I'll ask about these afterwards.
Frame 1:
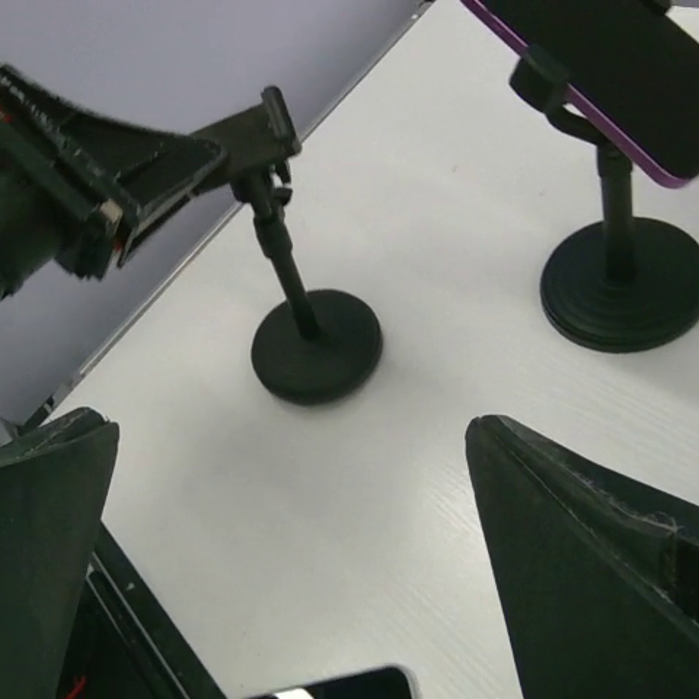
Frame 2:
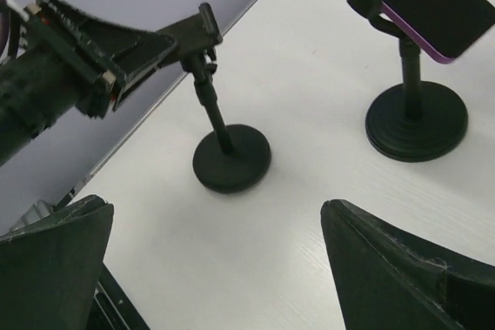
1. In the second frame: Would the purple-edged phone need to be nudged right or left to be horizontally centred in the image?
Left
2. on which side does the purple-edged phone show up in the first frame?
Right
